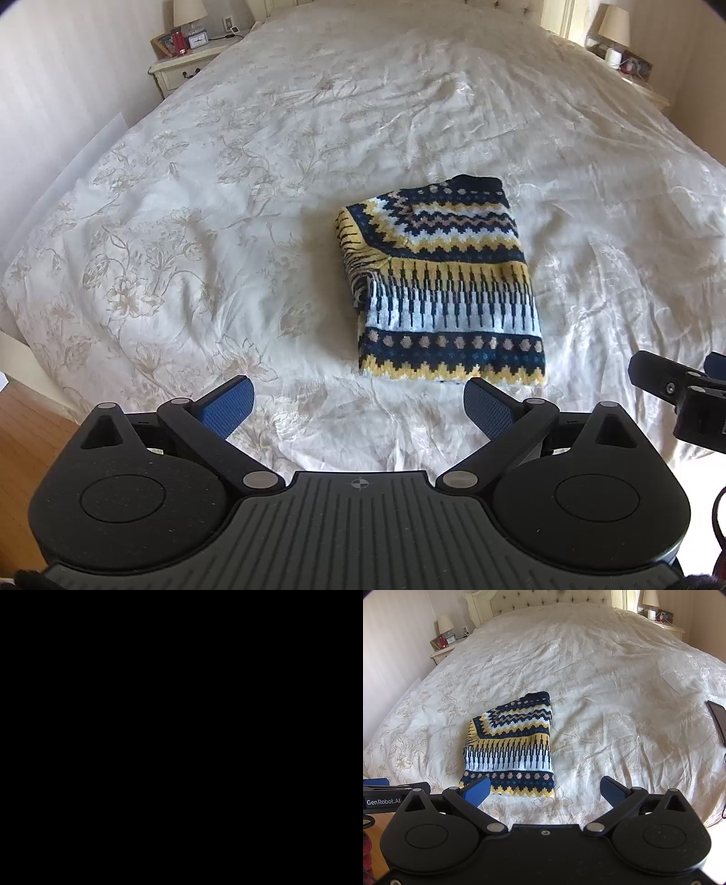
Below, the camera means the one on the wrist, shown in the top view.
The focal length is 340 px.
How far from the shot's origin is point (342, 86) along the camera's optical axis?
63.9cm

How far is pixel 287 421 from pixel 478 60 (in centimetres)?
105.5

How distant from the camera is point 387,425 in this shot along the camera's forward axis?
283 mm

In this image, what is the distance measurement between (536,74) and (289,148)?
2.703 feet

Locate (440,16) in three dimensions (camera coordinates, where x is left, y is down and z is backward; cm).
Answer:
(-32.3, -115.2, -97.0)

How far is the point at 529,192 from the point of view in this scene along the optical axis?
0.456 m

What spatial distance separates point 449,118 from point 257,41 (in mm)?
783

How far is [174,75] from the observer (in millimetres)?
1193

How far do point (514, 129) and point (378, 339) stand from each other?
538 millimetres

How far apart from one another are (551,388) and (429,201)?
0.844 feet

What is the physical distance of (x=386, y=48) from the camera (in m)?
0.804

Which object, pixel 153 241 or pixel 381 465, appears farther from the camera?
pixel 153 241

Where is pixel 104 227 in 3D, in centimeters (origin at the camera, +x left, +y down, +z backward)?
(37.3, -11.2, -38.4)

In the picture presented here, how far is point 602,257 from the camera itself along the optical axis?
37.1 cm

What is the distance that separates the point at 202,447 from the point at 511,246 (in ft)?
1.147

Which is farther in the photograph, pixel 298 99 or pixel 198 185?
pixel 298 99

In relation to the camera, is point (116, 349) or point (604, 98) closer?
point (116, 349)

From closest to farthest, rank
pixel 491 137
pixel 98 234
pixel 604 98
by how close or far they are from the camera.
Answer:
1. pixel 98 234
2. pixel 491 137
3. pixel 604 98

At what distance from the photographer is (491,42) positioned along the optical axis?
0.887 metres

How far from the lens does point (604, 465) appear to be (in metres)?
0.055

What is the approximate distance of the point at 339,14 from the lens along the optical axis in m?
0.982

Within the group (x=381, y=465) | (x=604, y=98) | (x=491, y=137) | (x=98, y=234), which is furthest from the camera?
(x=604, y=98)

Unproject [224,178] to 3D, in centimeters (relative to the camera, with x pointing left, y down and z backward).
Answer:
(20.3, -18.6, -45.6)
